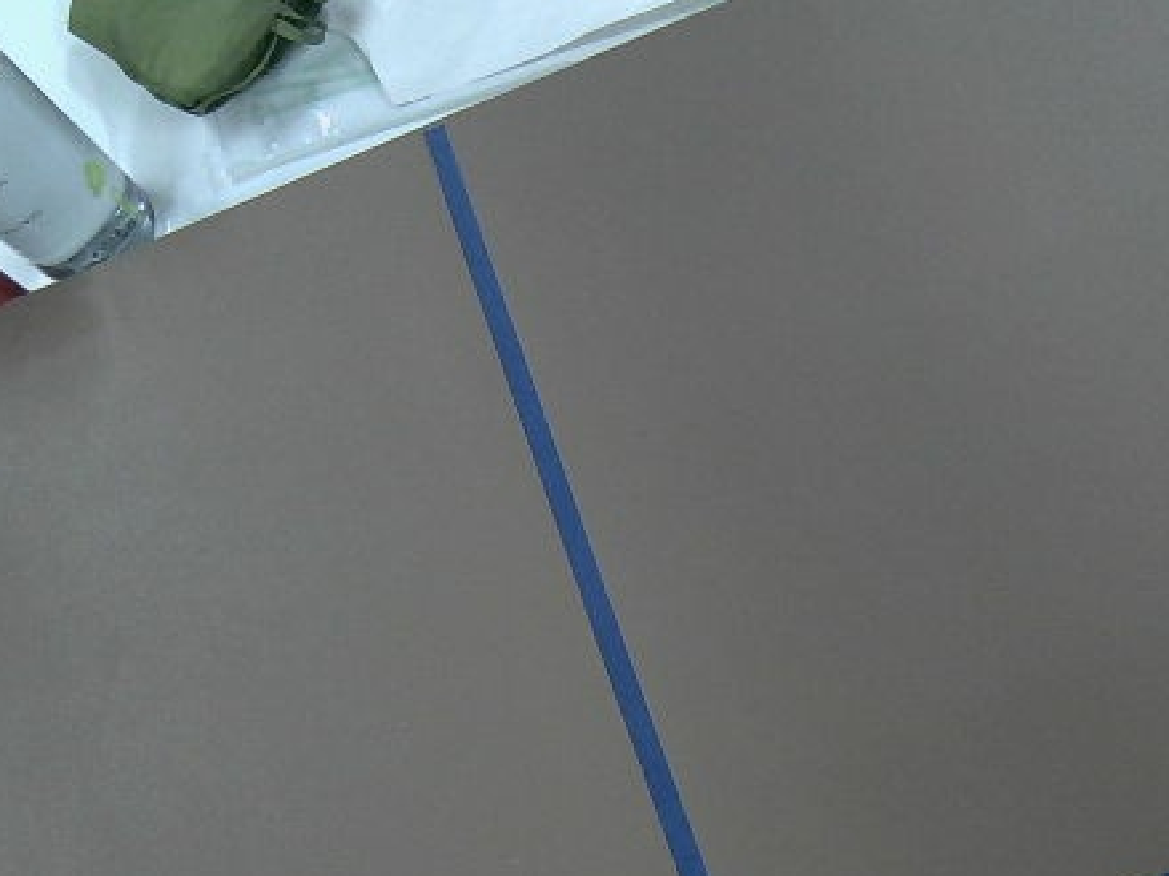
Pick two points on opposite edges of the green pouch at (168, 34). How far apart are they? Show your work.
Real size ~ 13.1 cm
Endpoints: (78, 34), (323, 34)
Size in pixels = 323 - 78 = 245 px
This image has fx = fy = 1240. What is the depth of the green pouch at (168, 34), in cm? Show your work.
Depth = focal length * real size / size in pixels = 1240 * 13.1 / 245 = 66.3 cm
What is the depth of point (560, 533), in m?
0.483
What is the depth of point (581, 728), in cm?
46.4
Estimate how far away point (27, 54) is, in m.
0.687
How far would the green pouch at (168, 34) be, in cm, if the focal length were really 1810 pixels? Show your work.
Depth = focal length * real size / size in pixels = 1810 * 13.1 / 245 = 96.8 cm
